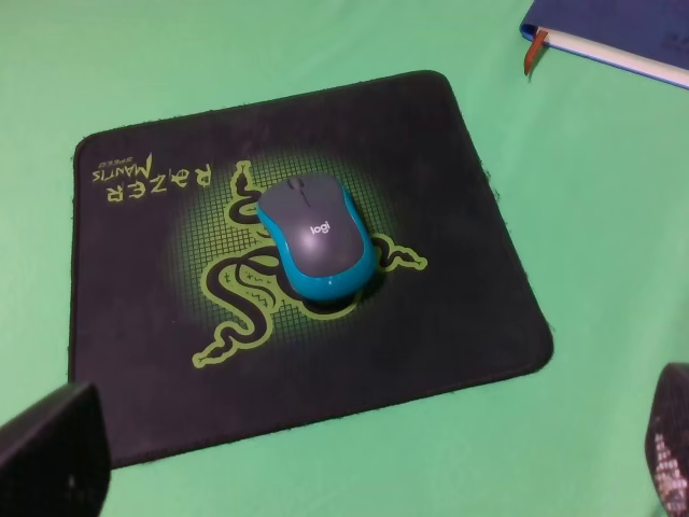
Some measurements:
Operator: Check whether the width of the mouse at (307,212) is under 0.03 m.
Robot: no
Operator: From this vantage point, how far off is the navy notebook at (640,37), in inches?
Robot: Looks like 17.9 in.
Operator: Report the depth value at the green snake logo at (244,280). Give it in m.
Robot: The depth is 0.391 m.
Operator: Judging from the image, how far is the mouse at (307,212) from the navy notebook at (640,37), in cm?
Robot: Best guess: 27.1 cm.
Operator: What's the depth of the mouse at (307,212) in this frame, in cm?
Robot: Depth: 37.3 cm.
